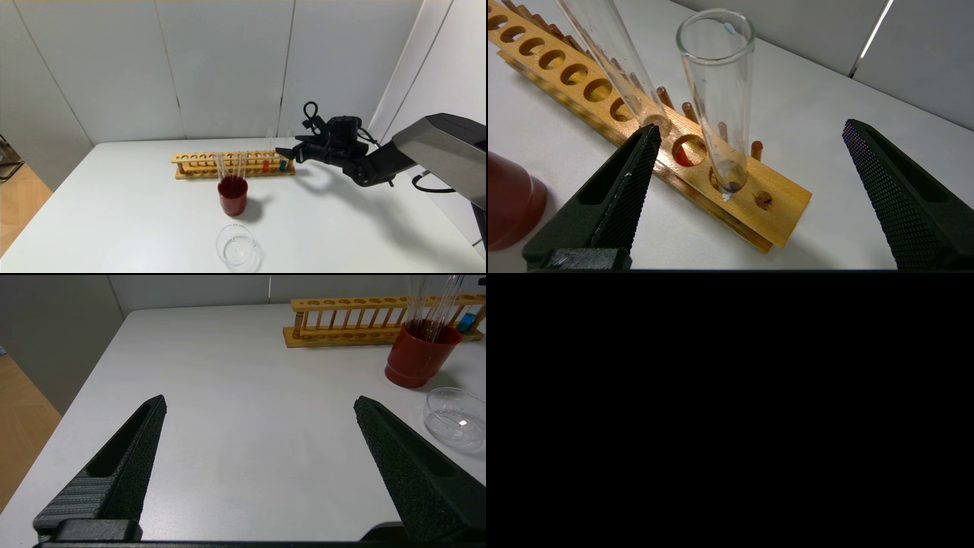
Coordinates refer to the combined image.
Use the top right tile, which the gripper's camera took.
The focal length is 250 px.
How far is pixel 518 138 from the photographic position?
269 millimetres

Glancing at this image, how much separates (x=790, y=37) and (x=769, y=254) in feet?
0.797

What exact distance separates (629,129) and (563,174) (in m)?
0.136

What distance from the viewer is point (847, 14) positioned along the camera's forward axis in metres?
0.237

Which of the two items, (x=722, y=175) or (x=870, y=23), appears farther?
(x=870, y=23)

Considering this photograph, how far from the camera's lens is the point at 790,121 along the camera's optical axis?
26.3 cm

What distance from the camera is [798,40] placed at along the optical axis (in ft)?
0.978

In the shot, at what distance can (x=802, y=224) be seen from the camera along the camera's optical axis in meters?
0.213

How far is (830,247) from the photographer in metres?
0.203

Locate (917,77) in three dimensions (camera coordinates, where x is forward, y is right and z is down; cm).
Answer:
(24.2, 18.1, -6.2)

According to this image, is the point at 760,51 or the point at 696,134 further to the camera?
the point at 760,51

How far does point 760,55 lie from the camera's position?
1.030 feet

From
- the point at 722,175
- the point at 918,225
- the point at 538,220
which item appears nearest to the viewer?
the point at 918,225

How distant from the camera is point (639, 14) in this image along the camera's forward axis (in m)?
0.368

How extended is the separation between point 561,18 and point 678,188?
34.9 cm

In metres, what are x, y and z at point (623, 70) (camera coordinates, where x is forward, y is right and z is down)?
(0.110, -0.049, -0.031)

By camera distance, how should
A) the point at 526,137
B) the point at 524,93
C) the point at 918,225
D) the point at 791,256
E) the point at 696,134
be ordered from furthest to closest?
1. the point at 524,93
2. the point at 526,137
3. the point at 791,256
4. the point at 696,134
5. the point at 918,225

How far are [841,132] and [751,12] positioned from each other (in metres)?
0.185

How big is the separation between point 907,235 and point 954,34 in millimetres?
206

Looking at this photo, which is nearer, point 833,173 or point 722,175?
point 722,175

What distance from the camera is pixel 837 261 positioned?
0.197 meters

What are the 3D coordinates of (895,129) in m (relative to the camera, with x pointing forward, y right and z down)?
(0.253, 0.168, -0.010)

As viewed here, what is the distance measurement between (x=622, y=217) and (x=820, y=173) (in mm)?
193
